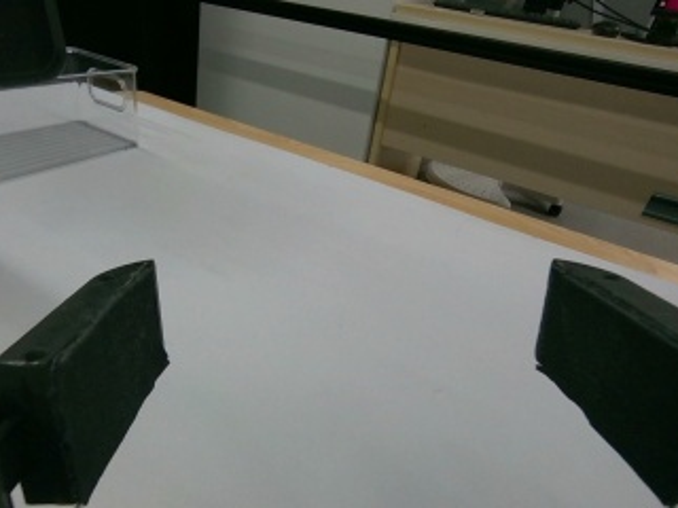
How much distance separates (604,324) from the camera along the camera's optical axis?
81 mm

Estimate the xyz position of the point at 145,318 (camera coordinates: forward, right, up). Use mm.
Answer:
(88, -38, -13)

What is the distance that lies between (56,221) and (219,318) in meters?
0.153

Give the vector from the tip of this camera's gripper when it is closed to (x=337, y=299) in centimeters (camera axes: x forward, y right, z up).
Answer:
(16.8, -0.3, -2.1)

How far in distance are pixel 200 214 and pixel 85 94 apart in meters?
0.169

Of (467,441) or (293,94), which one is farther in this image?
(293,94)

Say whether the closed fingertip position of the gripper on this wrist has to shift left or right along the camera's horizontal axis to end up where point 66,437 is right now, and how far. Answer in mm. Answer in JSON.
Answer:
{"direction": "left", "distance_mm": 39}

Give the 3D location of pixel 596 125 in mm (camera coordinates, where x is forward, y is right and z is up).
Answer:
(1258, 680, 340)

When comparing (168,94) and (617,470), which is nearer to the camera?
(617,470)

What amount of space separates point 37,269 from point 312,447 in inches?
7.53

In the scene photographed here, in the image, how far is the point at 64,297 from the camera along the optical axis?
0.241 m

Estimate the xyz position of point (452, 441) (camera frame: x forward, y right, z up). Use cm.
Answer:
(20.4, 4.9, -8.2)

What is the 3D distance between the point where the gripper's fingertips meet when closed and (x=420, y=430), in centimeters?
12.3

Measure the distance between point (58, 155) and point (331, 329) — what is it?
0.302 m

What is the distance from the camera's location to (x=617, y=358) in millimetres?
79

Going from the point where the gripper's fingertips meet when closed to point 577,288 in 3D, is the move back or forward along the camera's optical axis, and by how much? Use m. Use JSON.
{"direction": "back", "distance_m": 0.026}

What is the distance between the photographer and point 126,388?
0.261 feet

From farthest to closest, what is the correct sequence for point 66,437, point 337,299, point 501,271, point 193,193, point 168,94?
point 168,94
point 193,193
point 501,271
point 337,299
point 66,437

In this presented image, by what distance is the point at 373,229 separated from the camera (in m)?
0.366

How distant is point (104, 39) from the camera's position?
1.279 metres

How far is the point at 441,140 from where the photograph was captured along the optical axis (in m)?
1.467

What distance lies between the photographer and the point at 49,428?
0.060m

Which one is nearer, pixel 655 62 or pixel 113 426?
pixel 113 426

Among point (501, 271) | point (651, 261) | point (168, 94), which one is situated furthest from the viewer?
point (168, 94)

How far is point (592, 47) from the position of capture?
1.163 m

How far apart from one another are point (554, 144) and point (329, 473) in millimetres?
1352

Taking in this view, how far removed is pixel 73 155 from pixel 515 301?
38.0 centimetres
